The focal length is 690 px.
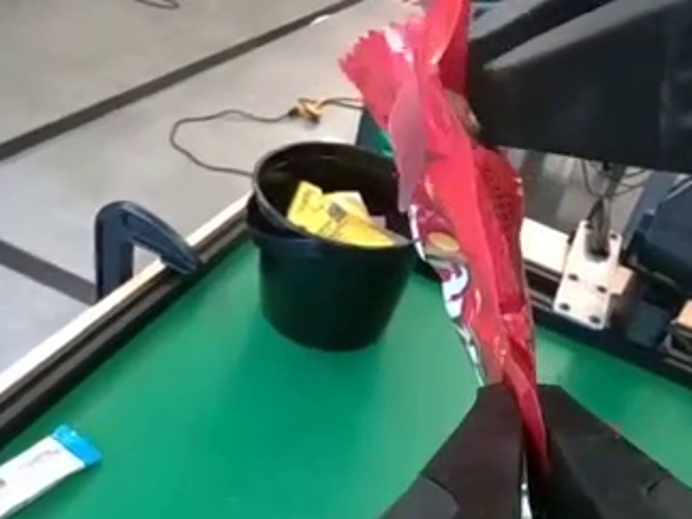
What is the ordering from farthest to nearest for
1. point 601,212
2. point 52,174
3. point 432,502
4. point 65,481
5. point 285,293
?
point 52,174 > point 601,212 > point 285,293 > point 65,481 > point 432,502

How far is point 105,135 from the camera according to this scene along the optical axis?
96.21 inches

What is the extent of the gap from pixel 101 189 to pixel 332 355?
1.815m

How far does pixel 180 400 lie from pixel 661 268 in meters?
0.388

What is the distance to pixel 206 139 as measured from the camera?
8.315ft

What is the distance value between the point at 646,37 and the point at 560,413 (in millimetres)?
65

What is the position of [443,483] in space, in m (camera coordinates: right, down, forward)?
(0.010, 0.023, 0.070)

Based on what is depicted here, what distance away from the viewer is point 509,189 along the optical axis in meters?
0.107

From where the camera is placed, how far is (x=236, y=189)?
2.323 metres

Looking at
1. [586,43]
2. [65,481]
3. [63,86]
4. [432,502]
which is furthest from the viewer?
[63,86]

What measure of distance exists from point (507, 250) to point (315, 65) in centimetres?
329.3

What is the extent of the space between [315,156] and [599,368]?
0.308 metres

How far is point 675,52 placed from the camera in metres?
0.112

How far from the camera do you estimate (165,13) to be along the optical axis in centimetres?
340.5

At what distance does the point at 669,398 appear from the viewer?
1.877 ft

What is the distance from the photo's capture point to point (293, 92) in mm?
2973

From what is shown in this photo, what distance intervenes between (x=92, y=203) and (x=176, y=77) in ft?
3.072

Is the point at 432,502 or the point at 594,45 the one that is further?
the point at 594,45

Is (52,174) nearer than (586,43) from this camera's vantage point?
No

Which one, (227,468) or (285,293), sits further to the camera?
(285,293)

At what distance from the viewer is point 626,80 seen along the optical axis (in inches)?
4.41

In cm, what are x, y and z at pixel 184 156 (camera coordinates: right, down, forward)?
(-51.9, -33.6, 243.4)

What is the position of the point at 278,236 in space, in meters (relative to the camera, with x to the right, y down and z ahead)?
(-0.045, -0.016, 0.500)
